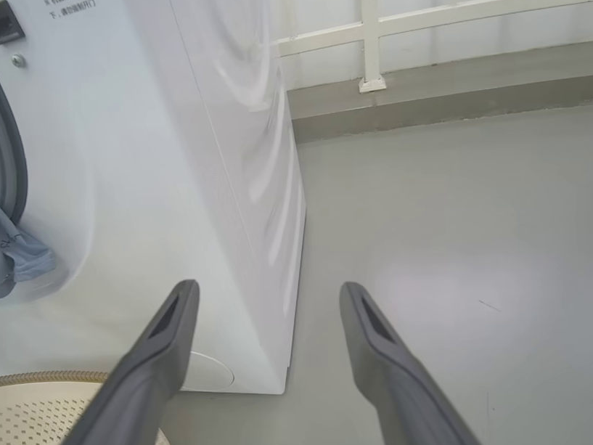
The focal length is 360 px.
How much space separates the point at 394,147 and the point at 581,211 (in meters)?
0.358

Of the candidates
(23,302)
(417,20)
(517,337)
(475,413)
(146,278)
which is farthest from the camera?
(417,20)

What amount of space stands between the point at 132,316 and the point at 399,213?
1.587 feet

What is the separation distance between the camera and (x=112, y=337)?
358mm

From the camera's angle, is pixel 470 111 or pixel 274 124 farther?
pixel 470 111

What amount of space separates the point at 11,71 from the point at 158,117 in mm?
104

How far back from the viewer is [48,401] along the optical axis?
1.239ft

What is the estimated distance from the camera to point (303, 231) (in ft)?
2.041

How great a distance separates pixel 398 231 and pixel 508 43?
630 millimetres

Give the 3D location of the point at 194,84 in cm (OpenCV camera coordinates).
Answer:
(-6.6, -8.9, 22.5)

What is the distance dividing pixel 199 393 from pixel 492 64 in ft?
3.133

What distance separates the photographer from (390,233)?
0.618m

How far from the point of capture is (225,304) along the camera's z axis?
30.4cm

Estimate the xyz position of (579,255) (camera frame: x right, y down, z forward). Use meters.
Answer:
(0.393, 0.046, 0.522)

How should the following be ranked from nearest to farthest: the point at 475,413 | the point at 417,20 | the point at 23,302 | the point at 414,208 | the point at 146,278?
the point at 146,278
the point at 23,302
the point at 475,413
the point at 414,208
the point at 417,20

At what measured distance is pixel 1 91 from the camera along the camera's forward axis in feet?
0.695

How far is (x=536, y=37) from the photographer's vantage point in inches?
35.21

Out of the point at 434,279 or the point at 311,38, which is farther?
the point at 311,38

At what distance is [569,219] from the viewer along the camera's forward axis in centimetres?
57.6

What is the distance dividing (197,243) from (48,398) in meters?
0.311

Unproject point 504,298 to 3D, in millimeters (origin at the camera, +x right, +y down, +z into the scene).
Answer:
(274, 101, 490)

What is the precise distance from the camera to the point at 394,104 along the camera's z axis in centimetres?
83.2

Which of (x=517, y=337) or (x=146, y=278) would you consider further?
(x=517, y=337)
